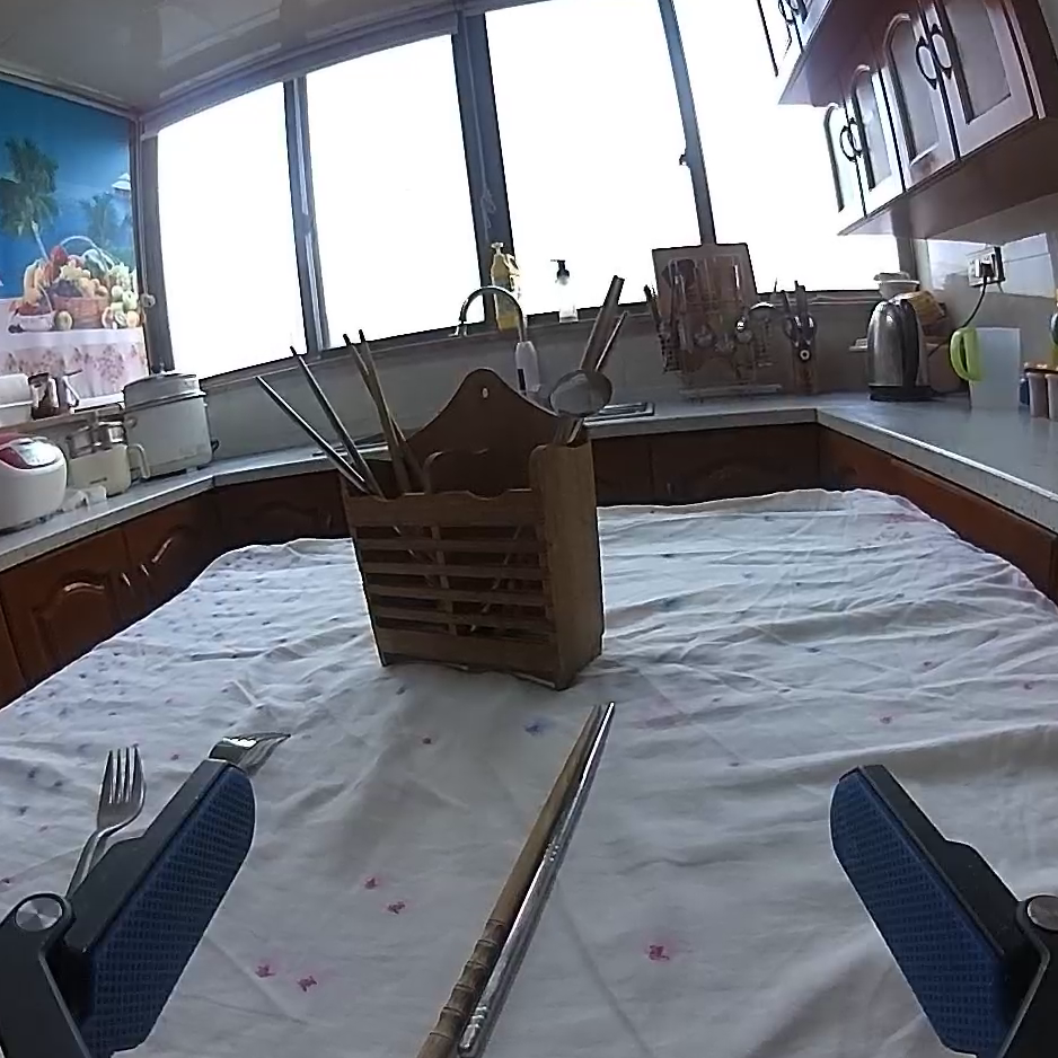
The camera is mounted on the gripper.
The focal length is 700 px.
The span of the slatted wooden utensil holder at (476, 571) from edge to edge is 15.9 cm.
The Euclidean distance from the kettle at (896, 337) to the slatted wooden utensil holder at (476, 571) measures 131.8 cm.
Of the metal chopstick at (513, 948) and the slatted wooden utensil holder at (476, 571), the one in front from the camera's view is the metal chopstick.
